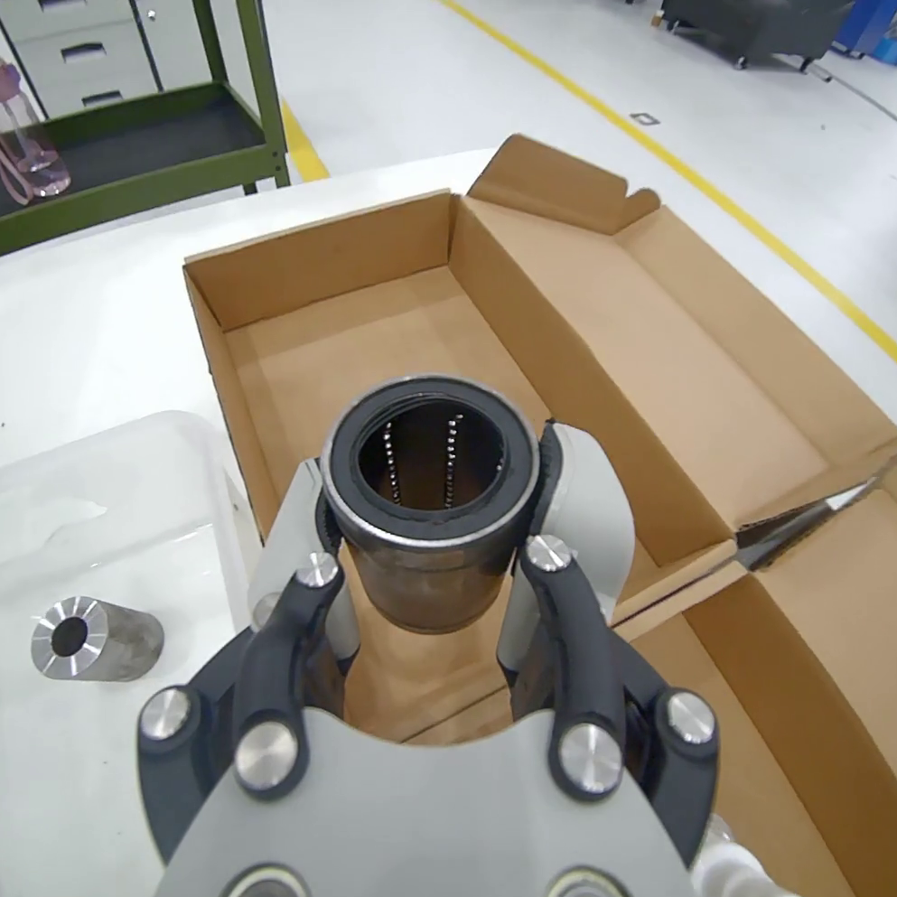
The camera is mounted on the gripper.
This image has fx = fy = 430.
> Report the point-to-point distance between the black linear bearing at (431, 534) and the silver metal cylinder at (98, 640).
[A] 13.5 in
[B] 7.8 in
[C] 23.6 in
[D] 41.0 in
B
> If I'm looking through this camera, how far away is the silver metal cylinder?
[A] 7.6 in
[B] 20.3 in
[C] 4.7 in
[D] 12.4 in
A
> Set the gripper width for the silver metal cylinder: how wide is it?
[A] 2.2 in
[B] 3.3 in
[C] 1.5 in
C
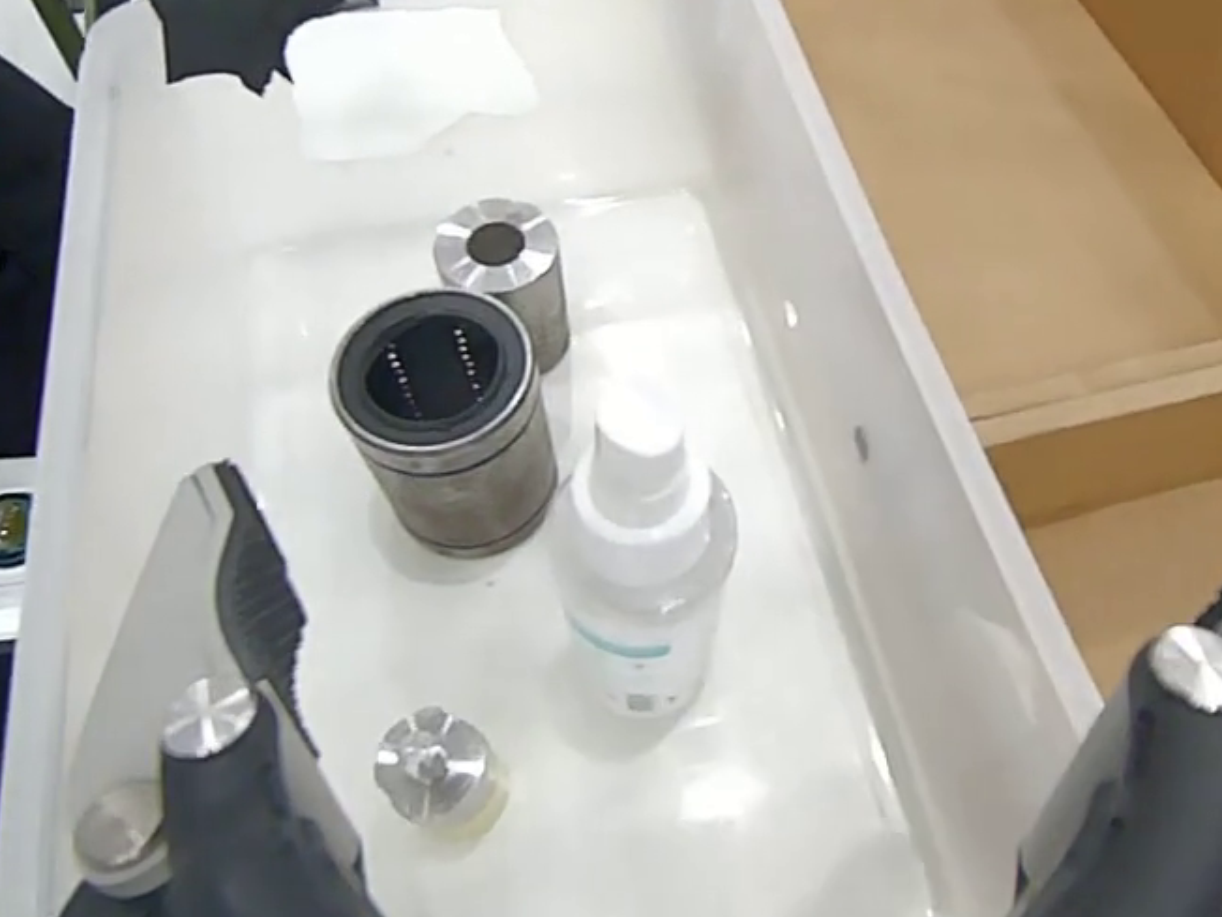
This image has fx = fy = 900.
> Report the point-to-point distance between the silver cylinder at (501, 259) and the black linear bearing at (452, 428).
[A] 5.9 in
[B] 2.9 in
B
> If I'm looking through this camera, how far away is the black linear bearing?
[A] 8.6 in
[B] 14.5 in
A
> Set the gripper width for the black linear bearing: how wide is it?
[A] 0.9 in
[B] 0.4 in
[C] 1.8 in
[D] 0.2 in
C
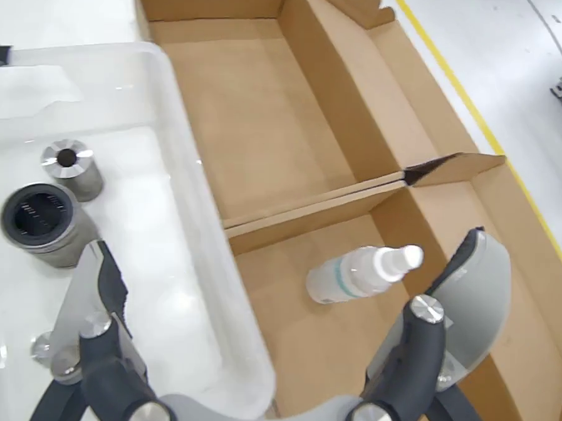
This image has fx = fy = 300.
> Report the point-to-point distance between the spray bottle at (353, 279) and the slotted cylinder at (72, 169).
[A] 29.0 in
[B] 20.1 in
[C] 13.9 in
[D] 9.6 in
D
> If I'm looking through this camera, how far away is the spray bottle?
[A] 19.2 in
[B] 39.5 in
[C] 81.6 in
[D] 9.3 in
D
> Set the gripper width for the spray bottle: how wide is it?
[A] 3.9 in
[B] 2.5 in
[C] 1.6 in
C
